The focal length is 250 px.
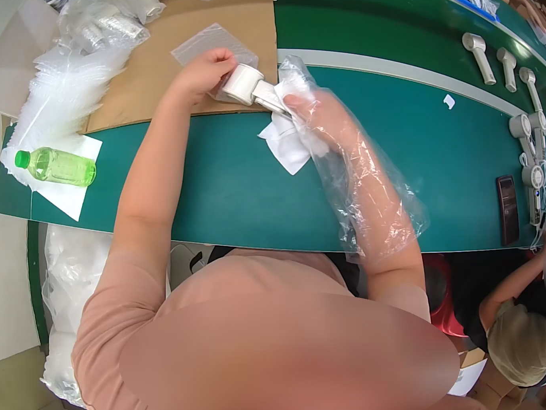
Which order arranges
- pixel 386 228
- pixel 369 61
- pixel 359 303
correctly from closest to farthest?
pixel 359 303 → pixel 386 228 → pixel 369 61

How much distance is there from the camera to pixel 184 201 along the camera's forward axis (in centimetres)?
43.6

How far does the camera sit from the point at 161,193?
12.89 inches

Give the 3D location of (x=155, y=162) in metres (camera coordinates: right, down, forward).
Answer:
(-0.166, -0.061, 0.315)

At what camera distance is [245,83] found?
35.1cm

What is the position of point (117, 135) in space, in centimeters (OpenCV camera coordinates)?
(-33.1, -15.4, 43.5)

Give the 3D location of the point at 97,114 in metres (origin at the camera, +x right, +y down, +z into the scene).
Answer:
(-0.398, -0.214, 0.427)

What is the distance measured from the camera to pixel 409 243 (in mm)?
323

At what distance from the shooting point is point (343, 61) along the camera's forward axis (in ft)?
1.323

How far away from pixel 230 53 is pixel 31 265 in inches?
75.50

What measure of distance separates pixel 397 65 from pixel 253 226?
0.442 meters

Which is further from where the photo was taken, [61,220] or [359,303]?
[61,220]

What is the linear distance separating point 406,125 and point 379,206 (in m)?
0.208

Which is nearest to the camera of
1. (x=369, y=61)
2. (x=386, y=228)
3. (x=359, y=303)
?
(x=359, y=303)

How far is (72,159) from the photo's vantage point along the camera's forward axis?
36.0cm

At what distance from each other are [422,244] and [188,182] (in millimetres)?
457

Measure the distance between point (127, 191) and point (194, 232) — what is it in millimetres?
146

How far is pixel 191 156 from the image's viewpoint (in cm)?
44.2

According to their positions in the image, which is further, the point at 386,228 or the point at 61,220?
the point at 61,220

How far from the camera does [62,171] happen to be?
1.084 feet

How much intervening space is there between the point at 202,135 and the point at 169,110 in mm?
124

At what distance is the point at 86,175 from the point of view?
0.409 m
